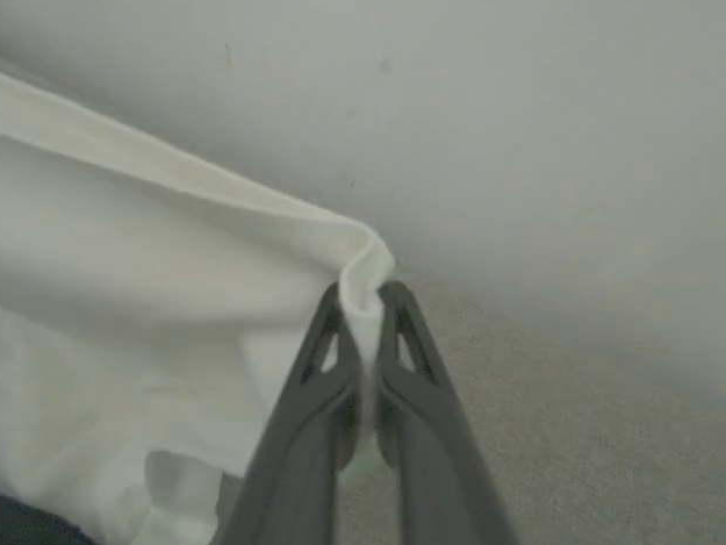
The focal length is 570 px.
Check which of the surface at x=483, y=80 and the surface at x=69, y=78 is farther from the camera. The surface at x=69, y=78.
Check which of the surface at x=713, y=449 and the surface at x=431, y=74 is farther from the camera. The surface at x=431, y=74.
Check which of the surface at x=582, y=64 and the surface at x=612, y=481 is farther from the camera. The surface at x=582, y=64.
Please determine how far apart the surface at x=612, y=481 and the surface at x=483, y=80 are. 233 millimetres.
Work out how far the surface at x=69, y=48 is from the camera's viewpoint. 467 millimetres.
